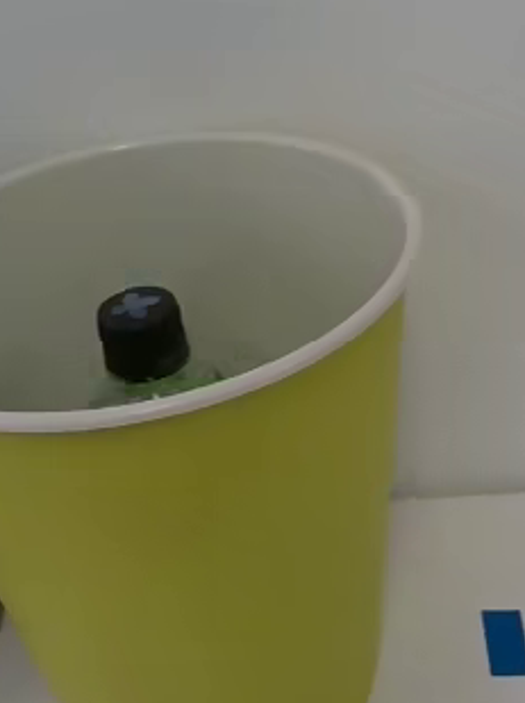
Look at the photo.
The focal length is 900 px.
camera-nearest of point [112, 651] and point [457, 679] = Point [112, 651]
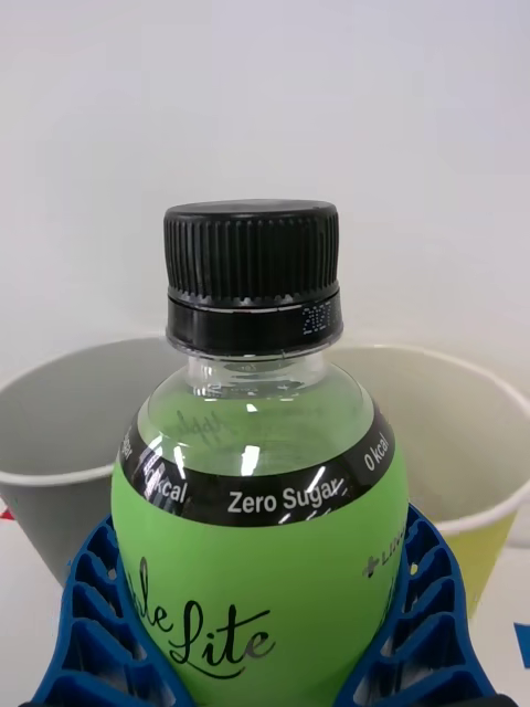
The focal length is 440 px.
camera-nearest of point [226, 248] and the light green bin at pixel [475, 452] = Point [226, 248]
